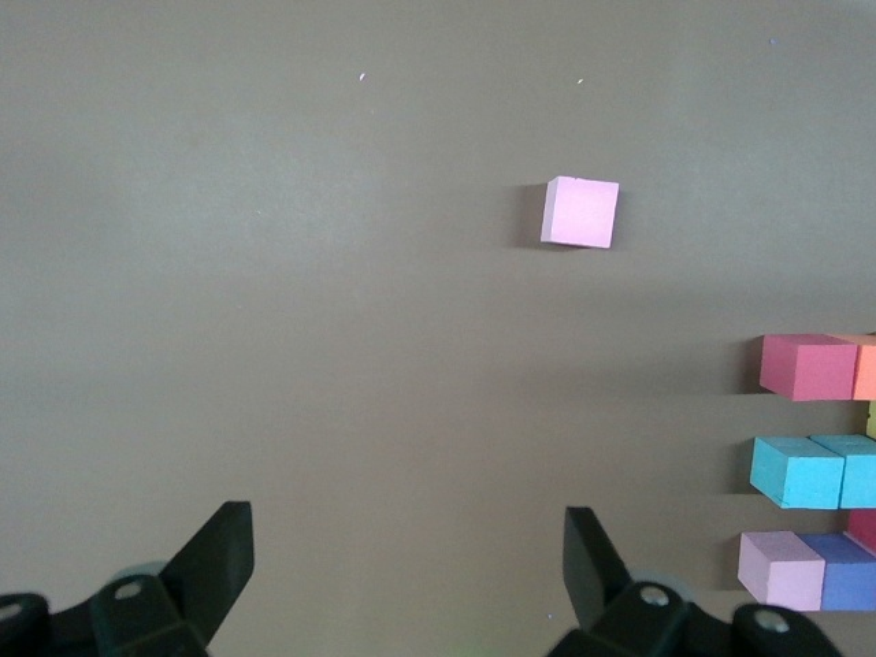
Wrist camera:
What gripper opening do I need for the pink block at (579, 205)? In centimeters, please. 6.6 centimeters or so.
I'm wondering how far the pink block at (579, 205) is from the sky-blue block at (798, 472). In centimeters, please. Somewhere around 36.8 centimeters.
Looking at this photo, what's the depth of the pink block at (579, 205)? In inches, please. 20.2 inches or so.
